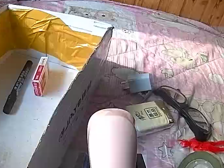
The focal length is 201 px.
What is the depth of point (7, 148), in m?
0.271
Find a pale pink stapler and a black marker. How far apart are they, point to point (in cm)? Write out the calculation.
Pale pink stapler: pixel (111, 156), depth ≈ 9.3 cm
Black marker: pixel (17, 87), depth ≈ 33.6 cm
Difference in the image plane ≈ 17.9 cm
Depth difference = 33.6 − 9.3 = 24.3 cm
Distance = √(difference in the image plane² + depth difference²) = √(17.9² + 24.3²) = 30.2 cm
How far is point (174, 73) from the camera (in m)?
0.466
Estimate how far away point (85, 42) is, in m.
0.357
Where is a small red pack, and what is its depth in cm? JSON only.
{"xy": [40, 77], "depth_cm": 33.2}
